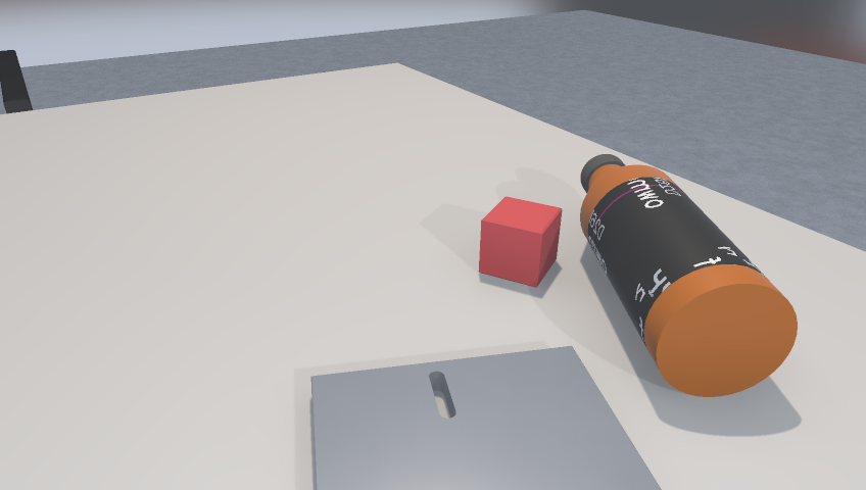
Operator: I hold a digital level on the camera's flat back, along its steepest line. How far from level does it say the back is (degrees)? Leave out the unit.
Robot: 61
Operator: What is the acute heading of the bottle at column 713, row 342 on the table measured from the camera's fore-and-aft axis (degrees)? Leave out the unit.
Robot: 3
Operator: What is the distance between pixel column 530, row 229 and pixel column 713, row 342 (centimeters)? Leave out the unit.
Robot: 11.1
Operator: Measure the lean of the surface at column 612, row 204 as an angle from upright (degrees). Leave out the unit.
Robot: 40
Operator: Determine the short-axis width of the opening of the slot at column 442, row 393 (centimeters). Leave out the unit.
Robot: 0.7
